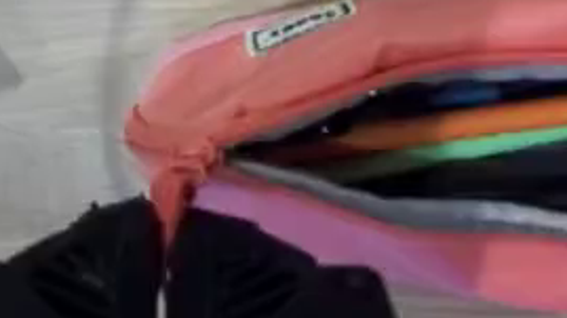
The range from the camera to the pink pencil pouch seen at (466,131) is 268 millimeters.
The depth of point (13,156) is 312 millimeters.
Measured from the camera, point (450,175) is 275 millimeters away.
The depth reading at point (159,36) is 302 millimeters.
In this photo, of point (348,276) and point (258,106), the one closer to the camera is point (348,276).
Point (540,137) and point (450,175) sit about 31 millimeters from each other.
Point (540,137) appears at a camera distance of 271 millimeters.
